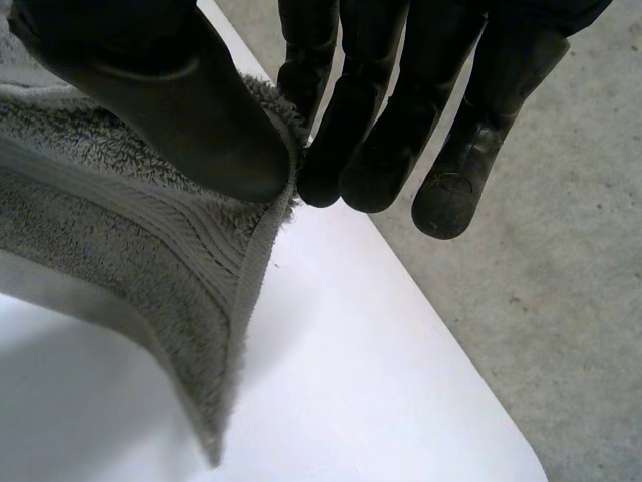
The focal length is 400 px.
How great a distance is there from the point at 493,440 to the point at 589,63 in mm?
484

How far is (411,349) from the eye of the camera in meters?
0.466

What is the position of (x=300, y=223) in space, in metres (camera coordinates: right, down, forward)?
(-0.019, -0.016, 0.447)

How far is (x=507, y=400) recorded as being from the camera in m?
0.592

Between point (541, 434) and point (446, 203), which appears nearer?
point (446, 203)

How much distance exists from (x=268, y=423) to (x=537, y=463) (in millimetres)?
512

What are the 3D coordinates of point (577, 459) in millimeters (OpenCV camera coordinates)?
(373, 318, 562)

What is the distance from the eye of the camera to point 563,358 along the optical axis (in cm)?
55.0

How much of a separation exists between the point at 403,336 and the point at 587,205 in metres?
0.297

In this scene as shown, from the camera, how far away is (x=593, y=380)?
537 mm

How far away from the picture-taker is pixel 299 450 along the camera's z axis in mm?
255

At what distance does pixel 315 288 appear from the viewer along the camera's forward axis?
389 mm

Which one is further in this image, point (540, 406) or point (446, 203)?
point (540, 406)

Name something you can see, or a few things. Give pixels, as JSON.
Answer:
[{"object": "towel", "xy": [121, 230]}]

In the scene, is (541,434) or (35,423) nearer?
(35,423)

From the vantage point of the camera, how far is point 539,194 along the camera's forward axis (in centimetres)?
53.1

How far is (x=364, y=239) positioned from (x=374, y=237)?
0.041 meters

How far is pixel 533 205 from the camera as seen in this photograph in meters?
0.537
